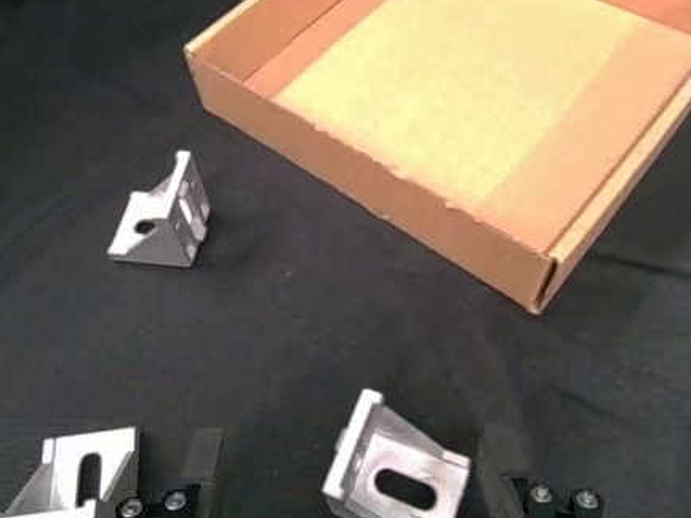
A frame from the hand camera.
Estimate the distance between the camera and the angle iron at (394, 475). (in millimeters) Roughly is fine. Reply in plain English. About 220mm.
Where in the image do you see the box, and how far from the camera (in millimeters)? (355, 176), 277mm
